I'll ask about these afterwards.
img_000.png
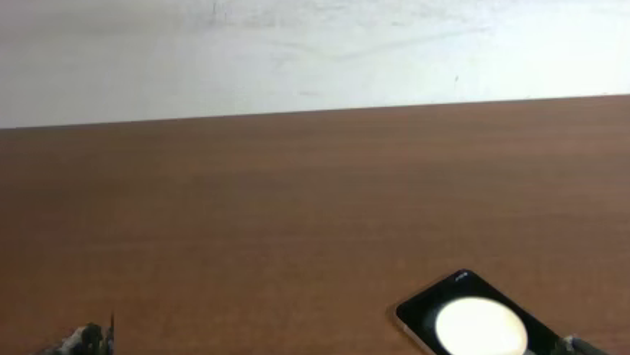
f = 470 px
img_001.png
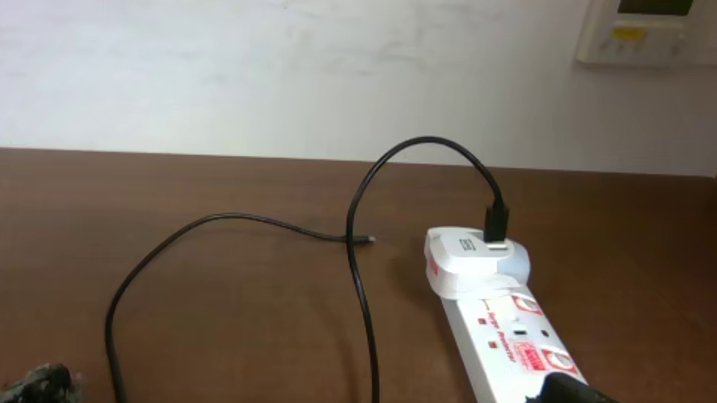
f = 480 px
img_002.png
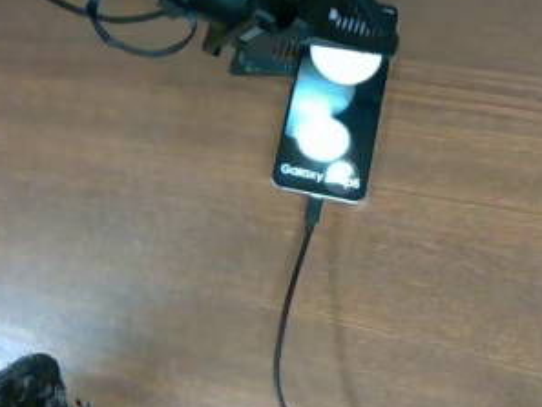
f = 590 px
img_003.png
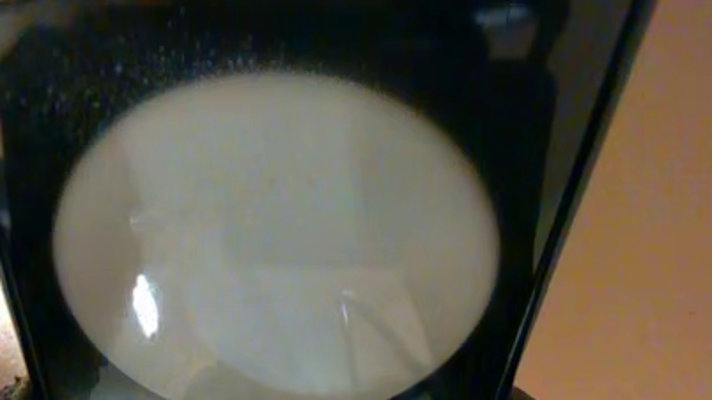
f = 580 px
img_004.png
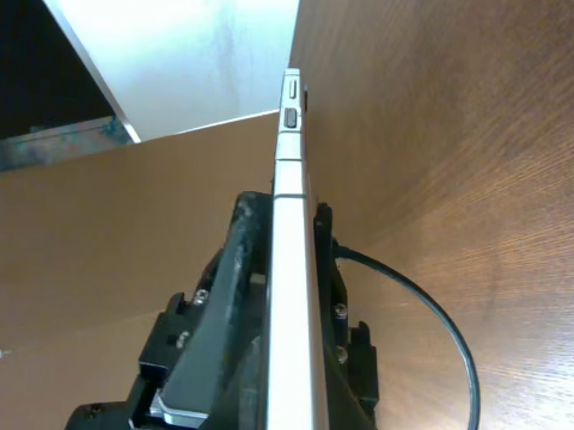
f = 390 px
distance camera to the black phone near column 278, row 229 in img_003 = 71 mm
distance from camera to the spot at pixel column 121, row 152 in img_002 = 536 mm
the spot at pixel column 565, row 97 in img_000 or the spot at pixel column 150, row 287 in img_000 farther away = The spot at pixel column 565, row 97 in img_000
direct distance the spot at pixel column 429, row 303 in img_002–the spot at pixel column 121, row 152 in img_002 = 294 mm
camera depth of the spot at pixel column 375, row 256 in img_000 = 373 mm
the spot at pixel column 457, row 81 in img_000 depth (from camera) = 601 mm
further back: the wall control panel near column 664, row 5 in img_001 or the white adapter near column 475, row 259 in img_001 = The wall control panel
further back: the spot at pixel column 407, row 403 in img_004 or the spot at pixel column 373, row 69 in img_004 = The spot at pixel column 407, row 403 in img_004
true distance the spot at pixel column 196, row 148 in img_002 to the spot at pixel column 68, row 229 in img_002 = 131 mm
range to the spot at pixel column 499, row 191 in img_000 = 434 mm
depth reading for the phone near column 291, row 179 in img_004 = 101 mm
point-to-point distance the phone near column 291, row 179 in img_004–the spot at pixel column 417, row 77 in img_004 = 331 mm
